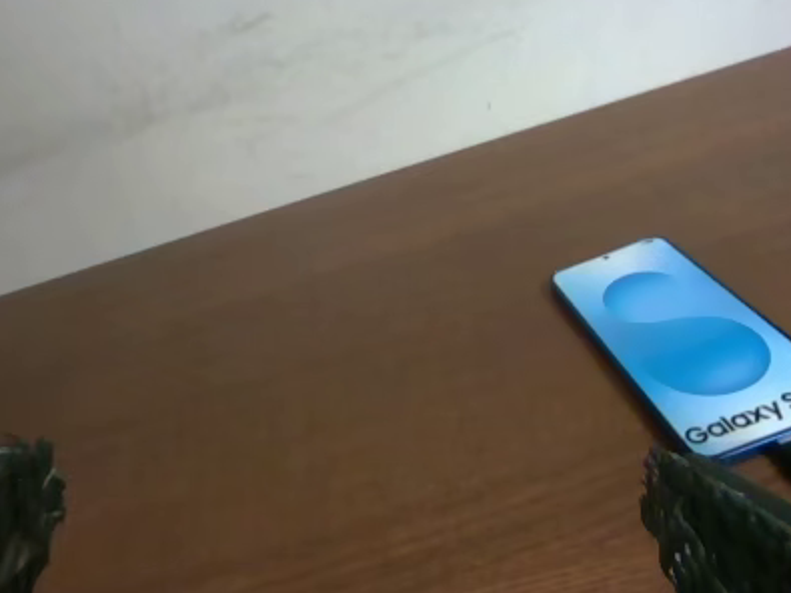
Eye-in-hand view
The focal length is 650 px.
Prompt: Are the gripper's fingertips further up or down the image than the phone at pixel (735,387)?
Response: down

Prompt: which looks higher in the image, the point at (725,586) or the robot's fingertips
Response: the robot's fingertips

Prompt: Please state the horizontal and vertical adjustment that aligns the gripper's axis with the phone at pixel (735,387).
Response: right 16.8 cm, then down 11.2 cm

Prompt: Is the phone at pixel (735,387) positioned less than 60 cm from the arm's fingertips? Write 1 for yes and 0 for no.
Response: 1

